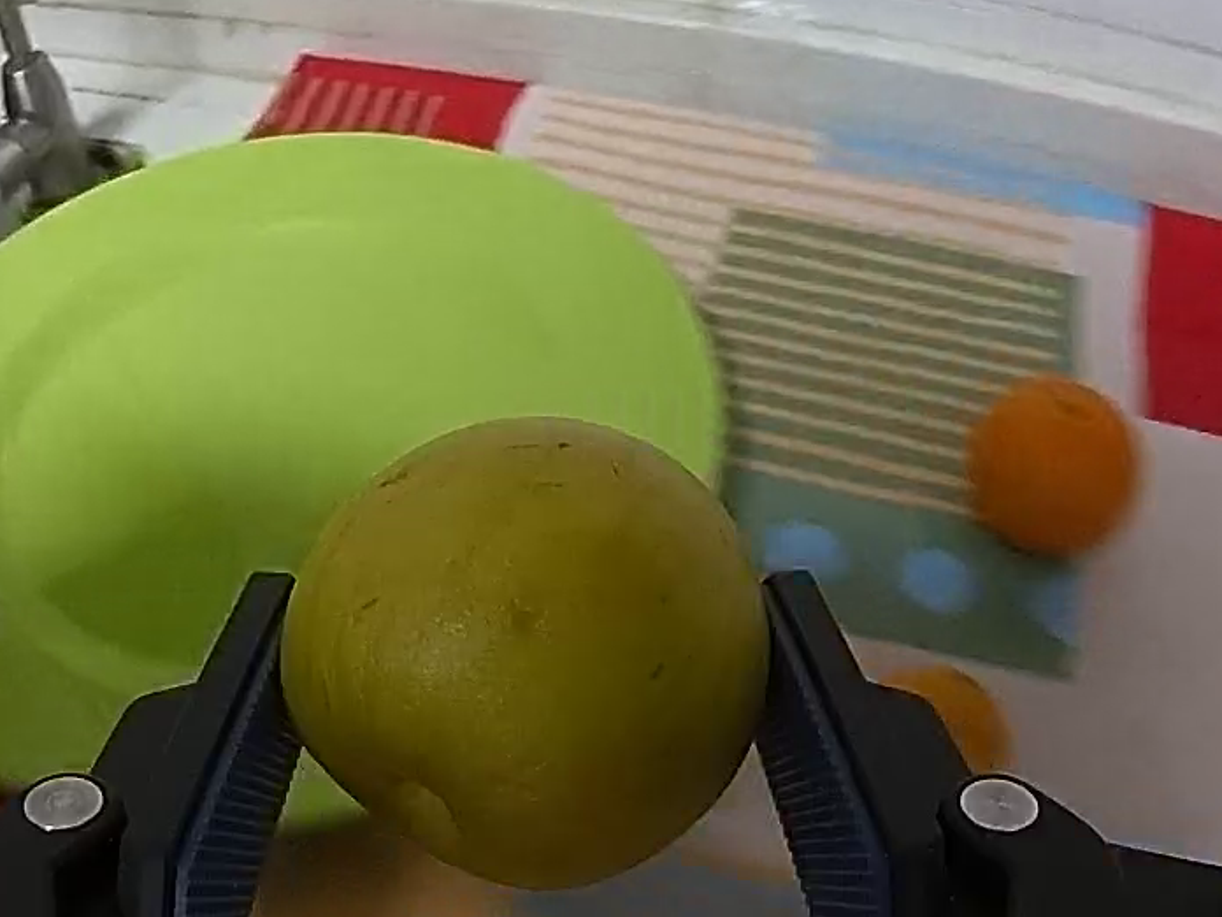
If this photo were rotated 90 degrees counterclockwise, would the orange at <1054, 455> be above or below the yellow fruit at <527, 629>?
above
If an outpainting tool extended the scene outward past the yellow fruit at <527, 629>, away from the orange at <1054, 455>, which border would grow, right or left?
left
